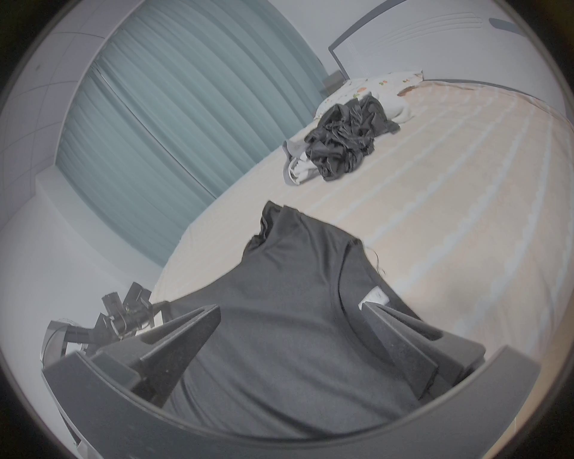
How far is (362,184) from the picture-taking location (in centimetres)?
28.6

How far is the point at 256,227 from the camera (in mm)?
442

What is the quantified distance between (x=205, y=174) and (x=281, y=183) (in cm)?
130.8

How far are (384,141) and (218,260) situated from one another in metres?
0.592

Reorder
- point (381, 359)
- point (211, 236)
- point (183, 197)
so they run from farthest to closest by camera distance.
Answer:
1. point (183, 197)
2. point (211, 236)
3. point (381, 359)

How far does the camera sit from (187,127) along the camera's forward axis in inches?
45.78

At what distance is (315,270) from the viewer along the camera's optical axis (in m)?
0.225

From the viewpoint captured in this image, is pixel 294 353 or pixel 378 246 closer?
pixel 294 353

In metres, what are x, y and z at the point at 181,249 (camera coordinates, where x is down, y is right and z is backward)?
(0.137, -0.750, -0.970)

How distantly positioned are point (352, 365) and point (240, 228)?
47.5 centimetres

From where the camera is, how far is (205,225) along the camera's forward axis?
922mm

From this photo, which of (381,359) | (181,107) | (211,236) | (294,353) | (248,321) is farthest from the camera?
(181,107)

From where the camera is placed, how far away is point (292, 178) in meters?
0.450

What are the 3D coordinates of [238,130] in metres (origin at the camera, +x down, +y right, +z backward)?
(-0.948, -0.458, -1.281)

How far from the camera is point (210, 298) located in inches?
13.20

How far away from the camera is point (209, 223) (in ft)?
2.825

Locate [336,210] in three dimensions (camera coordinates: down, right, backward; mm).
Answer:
(-37, 95, -286)

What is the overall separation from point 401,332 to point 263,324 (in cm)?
20.6

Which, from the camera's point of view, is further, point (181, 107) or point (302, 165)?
point (181, 107)

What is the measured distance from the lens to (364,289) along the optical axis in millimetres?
166

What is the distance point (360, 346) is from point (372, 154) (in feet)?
1.296

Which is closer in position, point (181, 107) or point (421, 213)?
point (421, 213)
